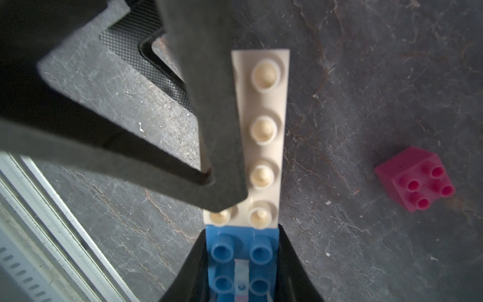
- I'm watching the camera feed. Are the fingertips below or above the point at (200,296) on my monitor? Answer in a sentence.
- In the camera image, the fingertips are above the point at (200,296).
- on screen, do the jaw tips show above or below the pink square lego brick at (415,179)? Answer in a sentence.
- The jaw tips appear below the pink square lego brick at (415,179) in the photo.
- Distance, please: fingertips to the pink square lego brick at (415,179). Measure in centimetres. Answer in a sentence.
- The gap between the jaw tips and the pink square lego brick at (415,179) is about 12.8 centimetres.
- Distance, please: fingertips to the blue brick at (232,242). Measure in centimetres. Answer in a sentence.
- The gap between the jaw tips and the blue brick at (232,242) is about 1.9 centimetres.
